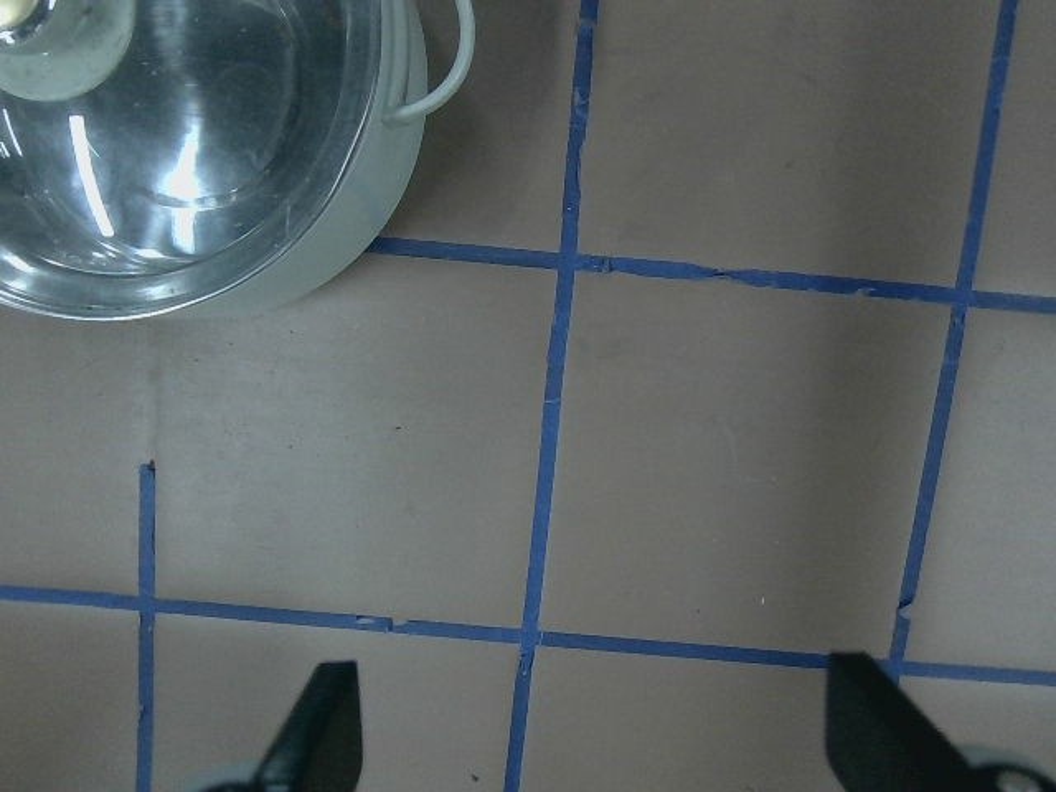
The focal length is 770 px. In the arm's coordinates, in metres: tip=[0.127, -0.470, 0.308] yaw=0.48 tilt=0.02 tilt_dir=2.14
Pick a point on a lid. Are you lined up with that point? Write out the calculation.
Lid: pixel (203, 141)
Going straight down, the gripper lands at: (553, 442)
Error right in the picture ≈ -0.183 m
Error up in the picture ≈ 0.173 m
Picture right, in the arm's axes = (cos(yaw), sin(yaw)) = (cos(0.48), sin(0.48)) = (0.887, 0.462)
Picture up, in the arm's axes = (-sin(yaw), cos(yaw)) = (-0.462, 0.887)
Move = error right × picture right + error up × picture up = -0.183 × (0.887, 0.462) + 0.173 × (-0.462, 0.887) = (-0.242, 0.069) m
Goal = tip + move = (0.127, -0.470) + (-0.242, 0.069) = (-0.115, -0.401) m
Length of the move = √((-0.242)² + 0.069²) = 0.252 m
Lined up (within 0.02 m)? 0.252 ≥ 0.02, so no
